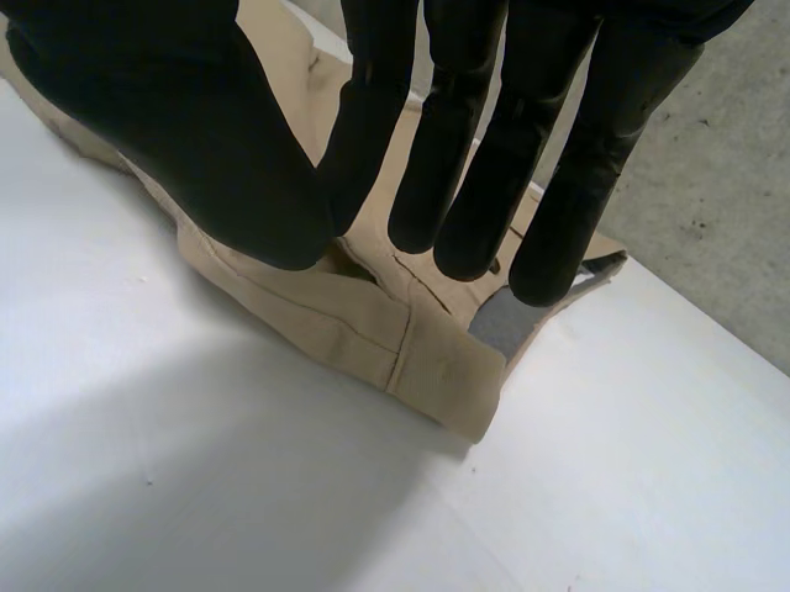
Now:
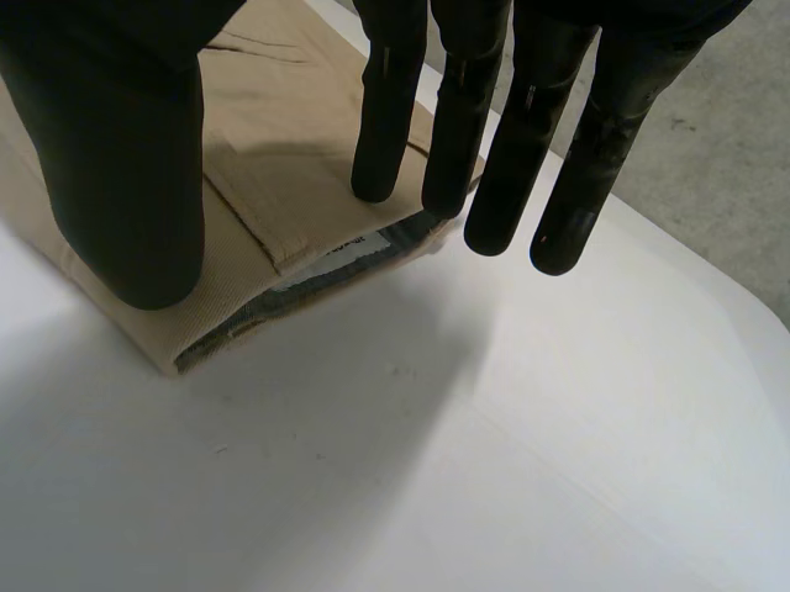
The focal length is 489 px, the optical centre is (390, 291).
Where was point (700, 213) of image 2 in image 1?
out of view
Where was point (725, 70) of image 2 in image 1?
out of view
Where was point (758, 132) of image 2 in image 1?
out of view
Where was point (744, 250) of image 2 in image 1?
out of view
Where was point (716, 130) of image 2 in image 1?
out of view
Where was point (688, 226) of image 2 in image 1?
out of view
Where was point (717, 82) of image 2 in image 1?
out of view
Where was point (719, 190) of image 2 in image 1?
out of view
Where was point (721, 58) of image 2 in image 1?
out of view
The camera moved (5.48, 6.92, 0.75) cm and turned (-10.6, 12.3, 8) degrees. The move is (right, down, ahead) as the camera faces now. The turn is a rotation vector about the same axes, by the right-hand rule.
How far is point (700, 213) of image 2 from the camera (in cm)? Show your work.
In image 1: out of view, so can't triangulate
Depth ≈ 59.9 cm
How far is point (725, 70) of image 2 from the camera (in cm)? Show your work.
In image 1: out of view, so can't triangulate
Depth ≈ 53.3 cm
